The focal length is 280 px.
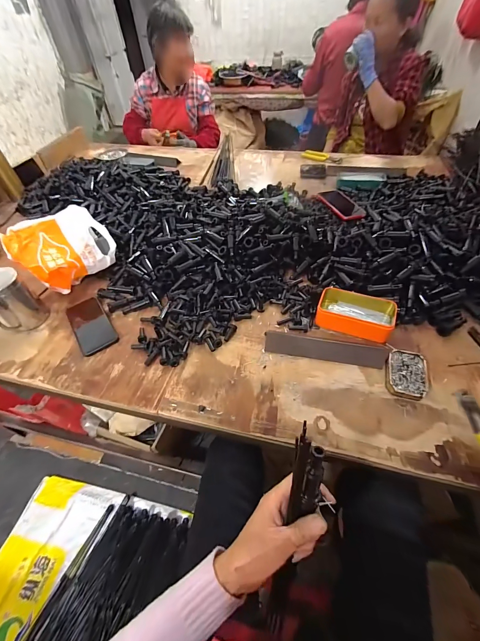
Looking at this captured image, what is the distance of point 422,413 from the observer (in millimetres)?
463

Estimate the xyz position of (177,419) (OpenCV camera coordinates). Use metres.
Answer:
(-0.108, 0.169, 0.484)

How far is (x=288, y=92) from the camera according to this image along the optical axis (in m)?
1.776

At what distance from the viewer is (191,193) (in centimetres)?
88.7

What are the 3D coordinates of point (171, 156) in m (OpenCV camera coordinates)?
(-0.282, -0.676, 1.157)

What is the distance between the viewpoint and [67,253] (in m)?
0.620

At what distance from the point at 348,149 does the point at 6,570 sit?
6.739ft

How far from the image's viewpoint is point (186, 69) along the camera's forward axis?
1.210m

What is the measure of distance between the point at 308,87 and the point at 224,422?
5.836 ft

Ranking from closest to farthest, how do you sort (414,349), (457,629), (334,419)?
(334,419) < (414,349) < (457,629)

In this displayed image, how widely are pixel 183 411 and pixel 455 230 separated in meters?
0.680

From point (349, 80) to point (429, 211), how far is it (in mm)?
886

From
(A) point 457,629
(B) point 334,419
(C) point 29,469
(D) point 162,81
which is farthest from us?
(D) point 162,81

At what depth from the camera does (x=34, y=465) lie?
3.834ft

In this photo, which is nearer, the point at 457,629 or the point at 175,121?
the point at 457,629

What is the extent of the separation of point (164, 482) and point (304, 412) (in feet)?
2.749

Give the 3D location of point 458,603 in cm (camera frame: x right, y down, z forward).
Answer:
(51.3, 66.3, 66.0)

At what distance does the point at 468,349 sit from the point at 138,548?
1068mm

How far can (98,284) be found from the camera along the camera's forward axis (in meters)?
0.713

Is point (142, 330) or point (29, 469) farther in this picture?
point (29, 469)

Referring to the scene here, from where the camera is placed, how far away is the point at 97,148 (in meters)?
1.251

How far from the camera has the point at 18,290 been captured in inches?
22.71

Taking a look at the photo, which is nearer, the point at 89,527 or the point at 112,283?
the point at 112,283
